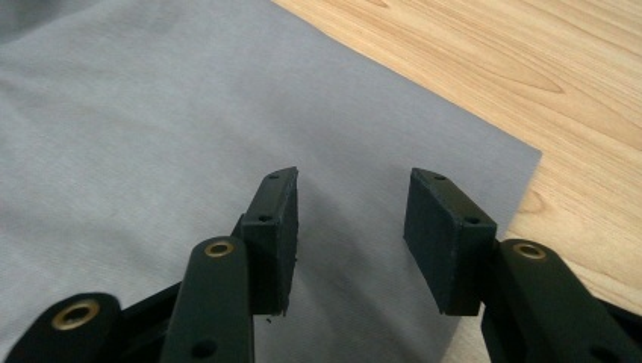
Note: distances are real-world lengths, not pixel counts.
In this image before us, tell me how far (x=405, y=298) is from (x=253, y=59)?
128mm

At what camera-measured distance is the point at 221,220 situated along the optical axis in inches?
4.82

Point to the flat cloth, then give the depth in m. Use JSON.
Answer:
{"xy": [152, 114], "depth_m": 0.146}

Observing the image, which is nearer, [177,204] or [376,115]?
[177,204]

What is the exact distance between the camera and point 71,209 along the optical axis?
124 mm

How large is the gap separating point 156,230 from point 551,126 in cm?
17.1

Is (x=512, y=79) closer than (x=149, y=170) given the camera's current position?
No

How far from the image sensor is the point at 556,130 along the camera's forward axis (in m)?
0.144

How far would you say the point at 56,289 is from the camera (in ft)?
0.363

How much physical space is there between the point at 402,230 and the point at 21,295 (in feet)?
0.396

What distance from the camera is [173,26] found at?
174 millimetres

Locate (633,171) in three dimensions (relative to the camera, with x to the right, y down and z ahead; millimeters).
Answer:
(129, -4, 135)

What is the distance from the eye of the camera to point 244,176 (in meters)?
0.132

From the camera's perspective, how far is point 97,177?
13.1 cm

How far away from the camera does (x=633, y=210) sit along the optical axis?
12.7 centimetres

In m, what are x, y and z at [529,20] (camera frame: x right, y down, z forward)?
(0.114, -0.088, 0.179)

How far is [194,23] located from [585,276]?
0.208 meters

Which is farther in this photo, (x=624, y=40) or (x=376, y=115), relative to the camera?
(x=624, y=40)
